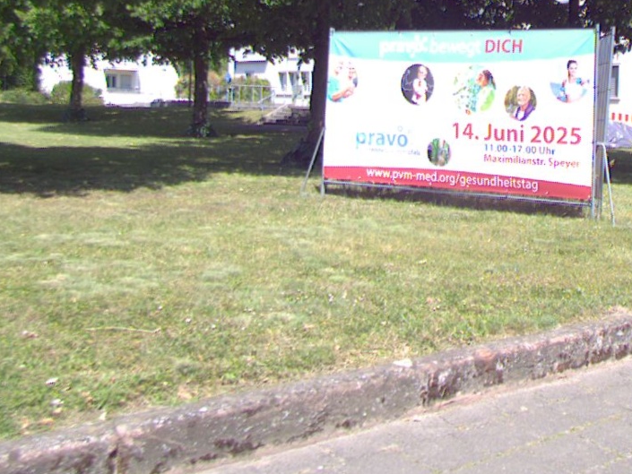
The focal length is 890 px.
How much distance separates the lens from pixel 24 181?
499 inches

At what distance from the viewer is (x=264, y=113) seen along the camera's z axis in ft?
133

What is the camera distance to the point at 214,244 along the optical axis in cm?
735

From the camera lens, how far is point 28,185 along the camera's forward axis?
39.8 feet

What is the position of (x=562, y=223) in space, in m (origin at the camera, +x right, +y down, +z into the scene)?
(2.44, -0.12, 8.61)

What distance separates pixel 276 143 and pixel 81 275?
1944 cm

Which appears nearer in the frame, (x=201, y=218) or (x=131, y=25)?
(x=201, y=218)

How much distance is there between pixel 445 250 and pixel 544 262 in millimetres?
897

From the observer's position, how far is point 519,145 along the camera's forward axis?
30.8 feet

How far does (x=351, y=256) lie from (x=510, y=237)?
185cm

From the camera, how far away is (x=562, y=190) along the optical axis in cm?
919

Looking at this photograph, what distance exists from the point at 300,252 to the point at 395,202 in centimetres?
350

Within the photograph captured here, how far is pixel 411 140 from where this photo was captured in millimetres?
10206

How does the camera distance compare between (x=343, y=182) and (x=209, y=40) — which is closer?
(x=343, y=182)

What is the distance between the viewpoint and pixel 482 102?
958 centimetres

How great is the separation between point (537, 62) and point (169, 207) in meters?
4.18

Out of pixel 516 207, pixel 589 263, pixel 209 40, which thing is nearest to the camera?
pixel 589 263

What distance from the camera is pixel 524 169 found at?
940 centimetres

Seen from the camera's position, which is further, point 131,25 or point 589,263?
point 131,25

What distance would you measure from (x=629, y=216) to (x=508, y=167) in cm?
139

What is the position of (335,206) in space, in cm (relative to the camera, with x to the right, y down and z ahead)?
(24, -32, 985)

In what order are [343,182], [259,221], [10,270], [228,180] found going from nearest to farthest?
[10,270], [259,221], [343,182], [228,180]

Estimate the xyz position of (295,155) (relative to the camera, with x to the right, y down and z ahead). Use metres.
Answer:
(-0.33, -1.43, 16.26)
